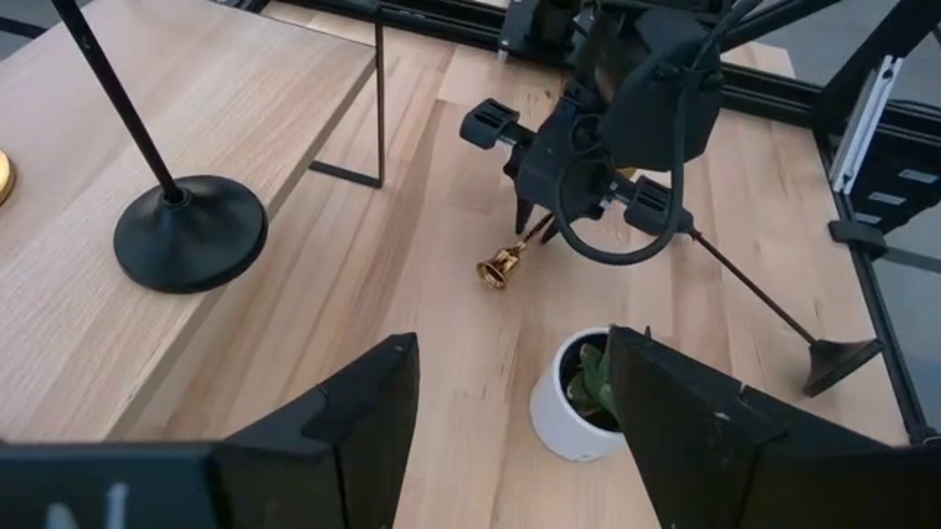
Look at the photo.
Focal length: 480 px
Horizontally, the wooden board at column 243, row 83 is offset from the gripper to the left.
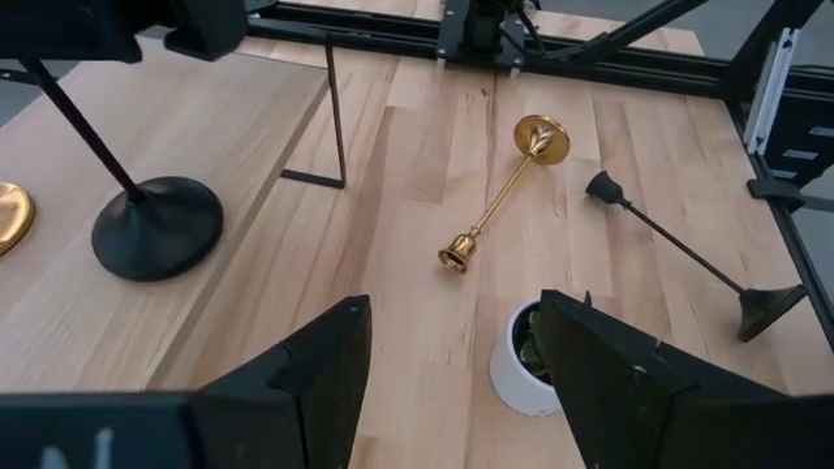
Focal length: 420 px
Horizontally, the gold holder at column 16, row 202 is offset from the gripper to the left.
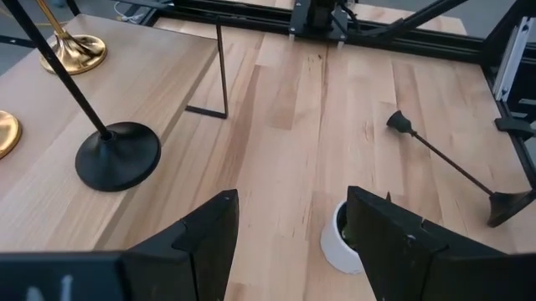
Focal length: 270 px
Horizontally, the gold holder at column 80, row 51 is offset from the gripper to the left.
